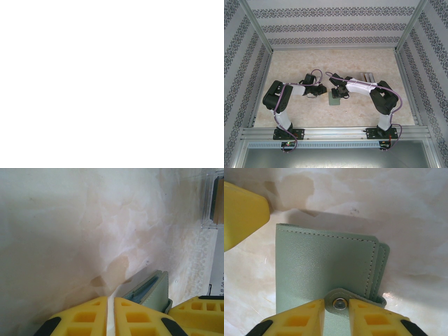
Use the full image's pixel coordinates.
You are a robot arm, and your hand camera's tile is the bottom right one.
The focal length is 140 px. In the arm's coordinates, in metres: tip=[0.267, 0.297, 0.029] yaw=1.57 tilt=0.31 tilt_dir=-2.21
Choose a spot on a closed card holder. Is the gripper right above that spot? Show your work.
Closed card holder: at (325, 262)
Going straight down, the gripper lands at: (336, 305)
Error right in the picture ≈ -0.008 m
Error up in the picture ≈ 0.029 m
Picture right, in the arm's axes = (cos(yaw), sin(yaw)) = (cos(1.57), sin(1.57)) = (0.001, 1.000)
Picture up, in the arm's axes = (-sin(yaw), cos(yaw)) = (-1.000, 0.001)
Move = error right × picture right + error up × picture up = -0.008 × (0.001, 1.000) + 0.029 × (-1.000, 0.001) = (-0.029, -0.008) m
New position = tip + move = (0.267, 0.297) + (-0.029, -0.008) = (0.238, 0.289) m
Distance to move = √((-0.029)² + (-0.008)²) = 0.030 m
Lined up (within 0.02 m)? 0.030 ≥ 0.02, so no
